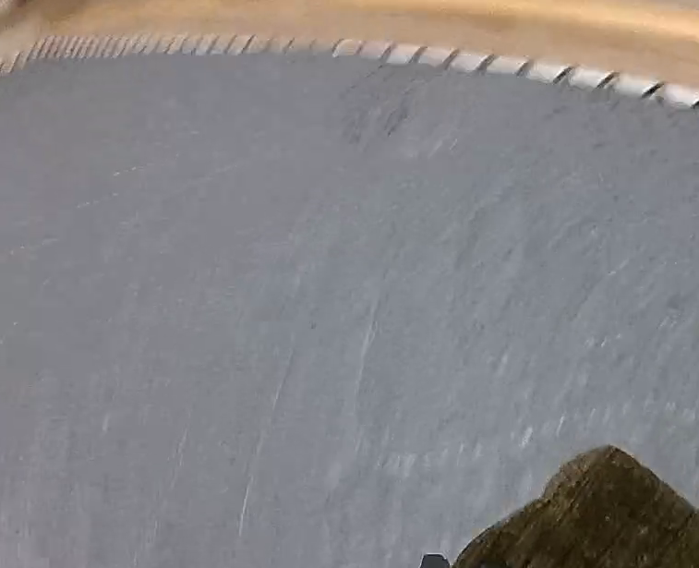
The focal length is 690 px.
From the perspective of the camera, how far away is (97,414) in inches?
9.52

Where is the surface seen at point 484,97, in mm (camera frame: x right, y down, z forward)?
(77, -115, 404)

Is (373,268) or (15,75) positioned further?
(15,75)

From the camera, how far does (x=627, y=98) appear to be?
38.5cm

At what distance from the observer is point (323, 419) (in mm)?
216

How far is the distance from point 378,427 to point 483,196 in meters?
0.14

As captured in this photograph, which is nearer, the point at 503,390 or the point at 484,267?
the point at 503,390

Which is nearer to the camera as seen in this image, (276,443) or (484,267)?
(276,443)

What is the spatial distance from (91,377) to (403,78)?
280 millimetres

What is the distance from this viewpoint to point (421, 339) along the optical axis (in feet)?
0.78

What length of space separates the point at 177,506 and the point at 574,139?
0.27m

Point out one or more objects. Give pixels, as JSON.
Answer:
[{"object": "pants", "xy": [656, 537]}]

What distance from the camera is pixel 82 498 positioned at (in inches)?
8.21

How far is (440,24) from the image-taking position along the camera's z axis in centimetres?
46.1

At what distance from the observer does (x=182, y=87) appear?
53.4cm

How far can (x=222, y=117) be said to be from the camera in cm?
44.3

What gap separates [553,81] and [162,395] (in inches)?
12.15

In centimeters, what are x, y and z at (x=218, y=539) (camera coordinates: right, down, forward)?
(-3.9, 7.1, 18.5)
